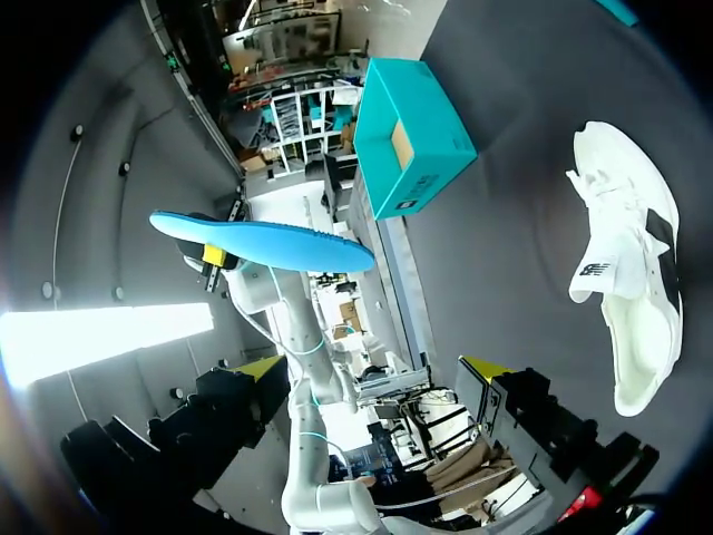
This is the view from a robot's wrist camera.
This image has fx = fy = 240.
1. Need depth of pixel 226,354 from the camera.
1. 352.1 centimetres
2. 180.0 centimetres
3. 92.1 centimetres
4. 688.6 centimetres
1. 352.1 centimetres
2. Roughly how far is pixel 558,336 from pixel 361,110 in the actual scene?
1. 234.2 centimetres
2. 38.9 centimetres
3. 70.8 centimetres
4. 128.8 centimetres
3. 70.8 centimetres
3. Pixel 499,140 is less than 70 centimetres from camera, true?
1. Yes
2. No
1. Yes
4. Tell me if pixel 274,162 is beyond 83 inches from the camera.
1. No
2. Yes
2. Yes
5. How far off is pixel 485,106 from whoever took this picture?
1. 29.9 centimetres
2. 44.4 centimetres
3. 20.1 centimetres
1. 29.9 centimetres
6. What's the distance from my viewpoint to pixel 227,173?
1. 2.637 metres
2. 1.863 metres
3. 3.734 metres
3. 3.734 metres
